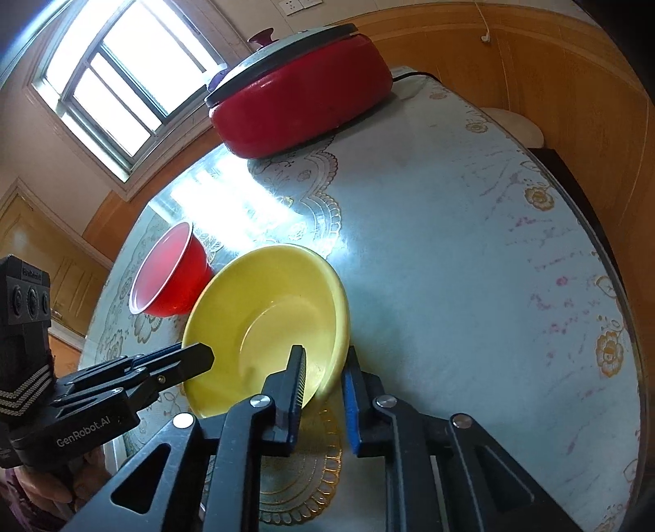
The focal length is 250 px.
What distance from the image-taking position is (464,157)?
187mm

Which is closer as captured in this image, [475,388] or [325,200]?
[475,388]

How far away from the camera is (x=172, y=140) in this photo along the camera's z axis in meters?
1.120

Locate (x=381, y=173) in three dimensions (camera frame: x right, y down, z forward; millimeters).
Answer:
(57, -109, 223)

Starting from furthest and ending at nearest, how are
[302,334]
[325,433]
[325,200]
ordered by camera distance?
[325,200], [302,334], [325,433]

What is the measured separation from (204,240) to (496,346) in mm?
346

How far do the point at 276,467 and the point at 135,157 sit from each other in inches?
80.73

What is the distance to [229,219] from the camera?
1.033 ft

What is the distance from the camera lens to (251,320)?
6.98 inches

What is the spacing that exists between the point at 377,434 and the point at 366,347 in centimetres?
8.1

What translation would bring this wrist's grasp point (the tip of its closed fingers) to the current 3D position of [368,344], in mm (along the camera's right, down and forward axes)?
(27, -1, 19)

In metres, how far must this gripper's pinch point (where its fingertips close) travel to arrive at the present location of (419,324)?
0.058

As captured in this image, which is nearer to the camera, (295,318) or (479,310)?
(479,310)

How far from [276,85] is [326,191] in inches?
7.04

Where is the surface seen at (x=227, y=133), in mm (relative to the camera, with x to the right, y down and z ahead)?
(-158, -254, 342)

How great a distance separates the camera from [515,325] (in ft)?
0.360

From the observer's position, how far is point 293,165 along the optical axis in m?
0.313

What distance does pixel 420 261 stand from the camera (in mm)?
159

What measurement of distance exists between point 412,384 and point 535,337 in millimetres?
78

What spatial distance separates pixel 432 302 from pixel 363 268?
0.186ft

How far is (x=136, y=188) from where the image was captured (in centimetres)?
133.9

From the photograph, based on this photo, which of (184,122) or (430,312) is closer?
(430,312)

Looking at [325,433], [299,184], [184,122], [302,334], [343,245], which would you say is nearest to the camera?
[325,433]

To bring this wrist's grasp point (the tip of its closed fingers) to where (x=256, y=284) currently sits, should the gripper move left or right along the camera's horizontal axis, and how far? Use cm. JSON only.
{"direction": "left", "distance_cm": 4.7}

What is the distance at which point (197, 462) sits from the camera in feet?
0.179

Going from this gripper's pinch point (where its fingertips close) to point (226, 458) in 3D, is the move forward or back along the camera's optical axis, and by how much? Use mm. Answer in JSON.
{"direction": "back", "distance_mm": 78}

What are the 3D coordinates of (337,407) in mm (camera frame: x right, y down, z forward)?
(9, 72, 136)
